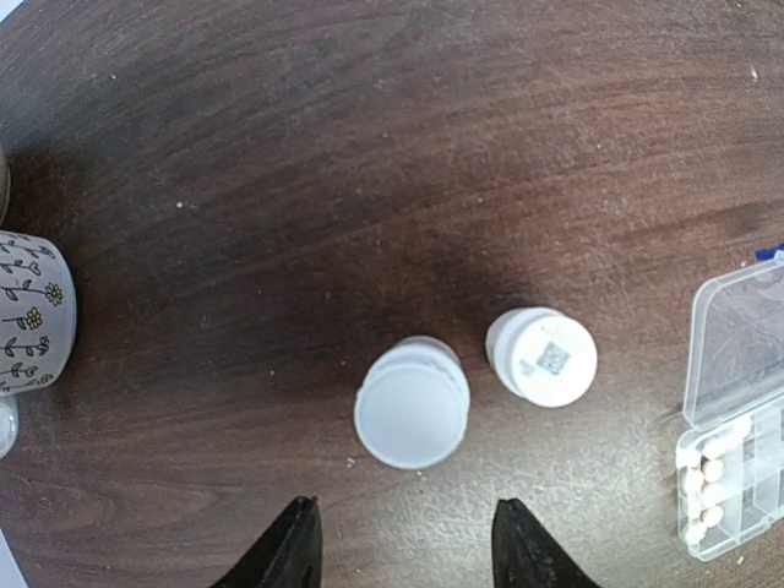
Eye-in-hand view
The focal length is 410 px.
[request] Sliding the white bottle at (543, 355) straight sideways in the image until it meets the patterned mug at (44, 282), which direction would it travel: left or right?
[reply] left
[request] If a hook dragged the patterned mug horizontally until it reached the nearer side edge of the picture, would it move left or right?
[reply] left
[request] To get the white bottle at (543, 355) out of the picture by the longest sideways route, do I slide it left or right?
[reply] left
